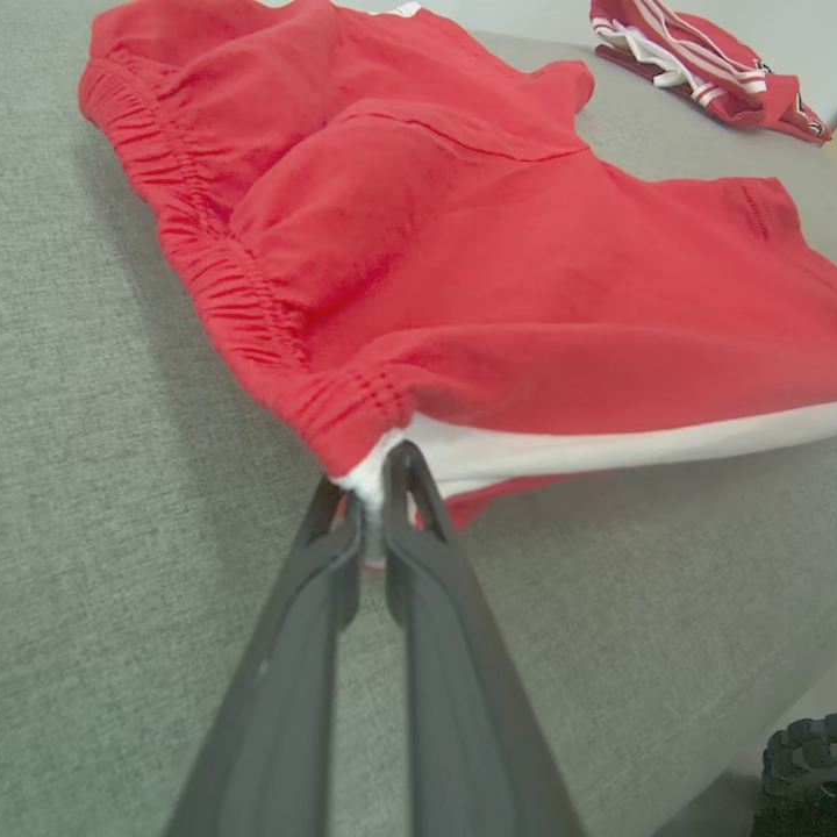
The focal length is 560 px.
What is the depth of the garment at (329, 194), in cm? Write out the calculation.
Physical span ≈ 26.2 cm
Opposite edges: (91, 49), (751, 450)
Span in pixels = √((751 − 91)² + (450 − 49)²) = 772 px
Distance from the camera = focal length × physical span ÷ span in pixels = 560 × 26.2 ÷ 772 = 19.0 cm
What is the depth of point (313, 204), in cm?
17.3
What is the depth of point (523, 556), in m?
0.161
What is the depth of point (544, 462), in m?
0.139
